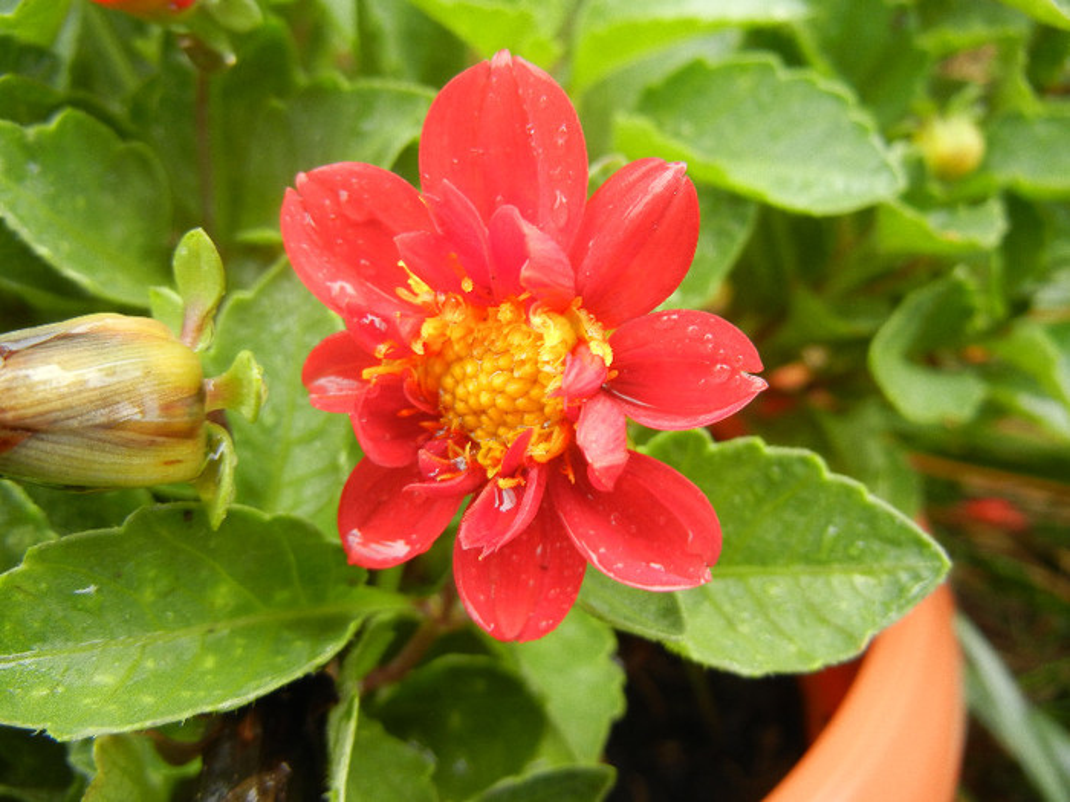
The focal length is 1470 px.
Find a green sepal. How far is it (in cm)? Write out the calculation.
Position in the image: (197, 286)
Endpoints: (197, 228), (199, 350)
Span in pixels = sqrt((199 - 197)**2 + (350 - 228)**2) = 122 px
Actual span ~ 1.6 cm
Depth = focal length * actual span / span in pixels = 1470 * 1.6 / 122 = 19.3 cm
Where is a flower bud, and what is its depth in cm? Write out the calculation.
Position in the image: (951, 145)
Endpoints: (917, 133), (983, 158)
Span in pixels = sqrt((983 - 917)**2 + (158 - 133)**2) = 71 px
Actual span ~ 1.4 cm
Depth = focal length * actual span / span in pixels = 1470 * 1.4 / 71 = 29.0 cm
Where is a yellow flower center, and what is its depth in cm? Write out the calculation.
Position in the image: (497, 371)
Endpoints: (418, 338), (564, 402)
Span in pixels = sqrt((564 - 418)**2 + (402 - 338)**2) = 159 px
Actual span ~ 2.1 cm
Depth = focal length * actual span / span in pixels = 1470 * 2.1 / 159 = 19.4 cm
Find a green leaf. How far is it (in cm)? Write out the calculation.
Position in the image: (792, 558)
Endpoints: (648, 451), (890, 622)
Span in pixels = sqrt((890 - 648)**2 + (622 - 451)**2) = 296 px
Actual span ~ 4.4 cm
Depth = focal length * actual span / span in pixels = 1470 * 4.4 / 296 = 21.9 cm
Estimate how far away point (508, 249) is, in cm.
18.9
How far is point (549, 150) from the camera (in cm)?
19.1
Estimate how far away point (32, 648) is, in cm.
19.3
